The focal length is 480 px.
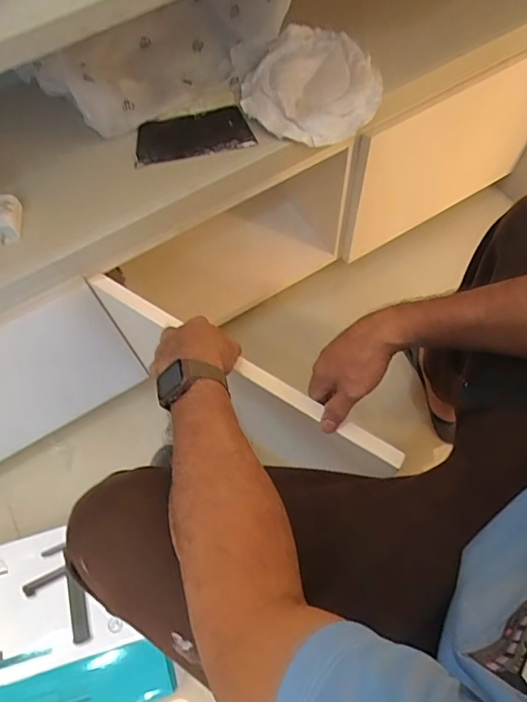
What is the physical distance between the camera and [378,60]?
2.141 ft

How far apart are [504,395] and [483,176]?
0.676 meters

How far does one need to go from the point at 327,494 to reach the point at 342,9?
60.4 centimetres

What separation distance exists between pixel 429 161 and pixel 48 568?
86.8cm

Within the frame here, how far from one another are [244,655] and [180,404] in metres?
0.186

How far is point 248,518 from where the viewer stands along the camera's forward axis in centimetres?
29.8

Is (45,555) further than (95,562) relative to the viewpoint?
Yes

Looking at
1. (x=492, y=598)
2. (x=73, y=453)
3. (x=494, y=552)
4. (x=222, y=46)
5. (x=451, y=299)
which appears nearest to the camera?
(x=492, y=598)

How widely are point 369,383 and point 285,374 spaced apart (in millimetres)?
612

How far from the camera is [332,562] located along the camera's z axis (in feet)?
1.206

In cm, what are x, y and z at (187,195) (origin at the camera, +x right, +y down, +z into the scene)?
(-8.9, -18.2, 56.6)

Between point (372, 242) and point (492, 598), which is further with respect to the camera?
point (372, 242)

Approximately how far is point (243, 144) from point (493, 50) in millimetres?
398

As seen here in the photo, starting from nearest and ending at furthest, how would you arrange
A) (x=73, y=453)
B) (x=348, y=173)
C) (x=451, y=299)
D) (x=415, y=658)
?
(x=415, y=658) → (x=451, y=299) → (x=348, y=173) → (x=73, y=453)

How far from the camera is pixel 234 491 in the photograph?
31.3 centimetres

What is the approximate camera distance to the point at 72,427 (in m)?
0.858

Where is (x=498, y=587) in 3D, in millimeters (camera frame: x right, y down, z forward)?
(134, 135, 272)

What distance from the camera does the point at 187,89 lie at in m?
0.626

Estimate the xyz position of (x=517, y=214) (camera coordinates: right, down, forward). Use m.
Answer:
(0.253, -0.135, 0.482)

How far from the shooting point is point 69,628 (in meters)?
0.661

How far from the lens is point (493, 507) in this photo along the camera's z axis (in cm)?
39.7

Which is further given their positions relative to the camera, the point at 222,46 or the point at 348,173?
the point at 348,173

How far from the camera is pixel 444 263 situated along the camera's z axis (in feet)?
3.729
